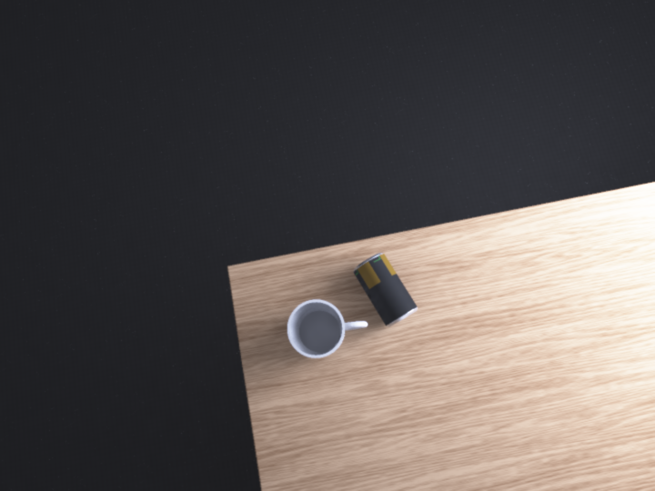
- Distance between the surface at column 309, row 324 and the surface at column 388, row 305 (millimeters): 157
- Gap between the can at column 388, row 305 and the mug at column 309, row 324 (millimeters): 32
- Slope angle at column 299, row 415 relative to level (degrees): 0
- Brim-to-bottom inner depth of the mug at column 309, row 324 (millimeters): 117
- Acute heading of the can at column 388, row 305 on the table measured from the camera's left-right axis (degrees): 60
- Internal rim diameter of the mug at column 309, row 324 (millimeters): 85
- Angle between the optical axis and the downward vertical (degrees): 12
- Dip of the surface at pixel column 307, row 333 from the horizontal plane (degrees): 0
